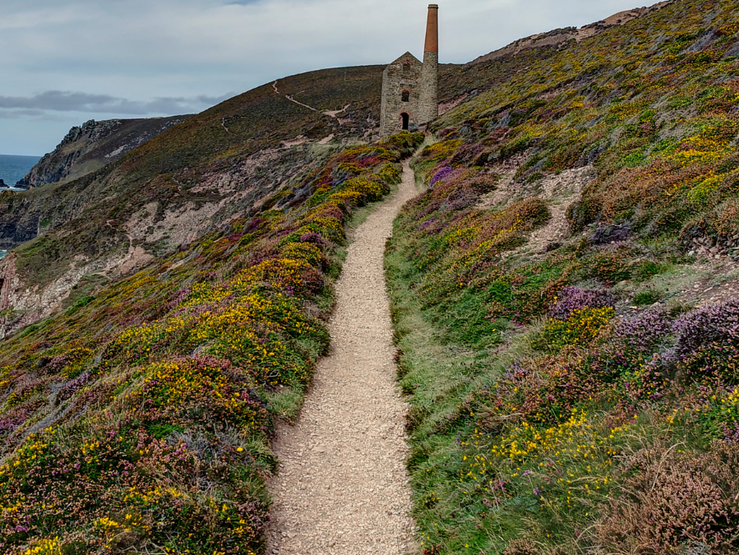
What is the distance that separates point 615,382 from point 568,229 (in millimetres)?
8862

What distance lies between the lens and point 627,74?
1375 inches

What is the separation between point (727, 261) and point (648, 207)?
3.62 meters

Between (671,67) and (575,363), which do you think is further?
(671,67)

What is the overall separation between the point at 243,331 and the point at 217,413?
3.24m

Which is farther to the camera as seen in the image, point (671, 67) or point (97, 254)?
point (97, 254)

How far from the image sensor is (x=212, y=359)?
11.7 metres

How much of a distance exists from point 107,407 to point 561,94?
37.1 m

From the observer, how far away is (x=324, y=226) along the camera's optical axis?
25.3 m

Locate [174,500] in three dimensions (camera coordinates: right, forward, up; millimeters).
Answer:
(-2487, 7826, -2785)

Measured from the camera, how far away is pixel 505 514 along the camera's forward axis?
7529mm

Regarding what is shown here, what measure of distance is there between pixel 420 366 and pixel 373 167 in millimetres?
28339

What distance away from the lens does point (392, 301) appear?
61.5 feet

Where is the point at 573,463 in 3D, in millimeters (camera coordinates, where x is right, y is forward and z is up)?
(2526, 7368, -2237)

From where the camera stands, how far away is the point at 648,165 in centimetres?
1701

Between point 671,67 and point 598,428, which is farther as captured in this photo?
point 671,67

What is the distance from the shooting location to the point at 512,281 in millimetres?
14684

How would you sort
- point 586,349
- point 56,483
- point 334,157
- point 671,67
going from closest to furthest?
point 56,483 → point 586,349 → point 671,67 → point 334,157

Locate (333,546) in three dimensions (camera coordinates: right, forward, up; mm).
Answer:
(-491, 8523, -3661)

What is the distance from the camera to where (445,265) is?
742 inches

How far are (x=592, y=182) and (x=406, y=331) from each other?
29.5 ft

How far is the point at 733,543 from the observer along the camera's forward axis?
216 inches

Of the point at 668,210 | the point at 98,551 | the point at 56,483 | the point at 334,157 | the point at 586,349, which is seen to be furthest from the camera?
the point at 334,157
